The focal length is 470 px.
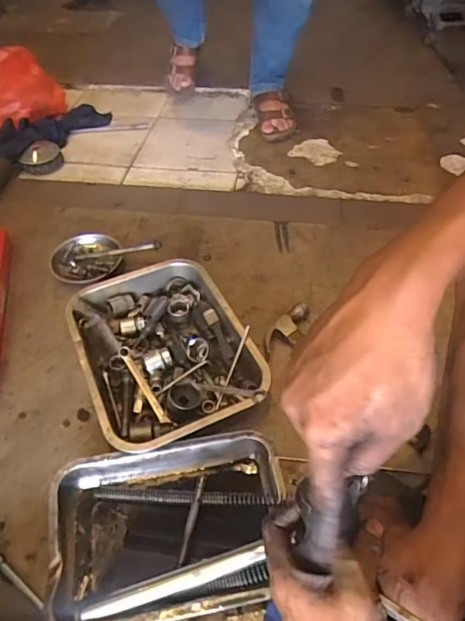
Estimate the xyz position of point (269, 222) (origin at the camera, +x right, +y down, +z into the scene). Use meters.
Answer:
(0.087, -0.206, 1.118)

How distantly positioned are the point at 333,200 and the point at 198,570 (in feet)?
3.12

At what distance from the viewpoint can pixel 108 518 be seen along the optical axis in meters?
0.66

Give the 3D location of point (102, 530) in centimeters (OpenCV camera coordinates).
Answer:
(-17.8, 30.1, 65.0)

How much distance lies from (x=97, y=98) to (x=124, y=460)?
5.231 feet

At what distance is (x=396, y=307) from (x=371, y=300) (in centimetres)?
1.6

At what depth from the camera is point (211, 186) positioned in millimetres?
1315

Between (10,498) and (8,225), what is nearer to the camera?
(10,498)

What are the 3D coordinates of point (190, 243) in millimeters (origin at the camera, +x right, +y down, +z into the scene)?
(-98, -157, 1107)

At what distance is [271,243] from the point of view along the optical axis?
42.08 inches

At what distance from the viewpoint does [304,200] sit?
4.139 ft

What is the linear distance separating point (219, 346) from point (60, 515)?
36.4 centimetres

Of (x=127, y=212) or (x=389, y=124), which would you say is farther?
(x=389, y=124)

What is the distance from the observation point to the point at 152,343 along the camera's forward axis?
85.9 cm

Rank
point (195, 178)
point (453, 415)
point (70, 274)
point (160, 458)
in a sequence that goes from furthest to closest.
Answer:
point (195, 178) > point (70, 274) > point (160, 458) > point (453, 415)

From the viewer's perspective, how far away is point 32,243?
1165mm

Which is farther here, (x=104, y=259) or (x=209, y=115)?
(x=209, y=115)

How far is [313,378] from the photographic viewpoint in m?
0.26

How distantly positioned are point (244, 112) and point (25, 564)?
1.56m

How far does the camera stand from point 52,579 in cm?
57.9

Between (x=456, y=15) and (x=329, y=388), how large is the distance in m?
2.75

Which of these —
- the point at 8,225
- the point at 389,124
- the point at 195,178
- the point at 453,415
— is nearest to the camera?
the point at 453,415

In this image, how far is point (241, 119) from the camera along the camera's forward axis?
5.402 ft
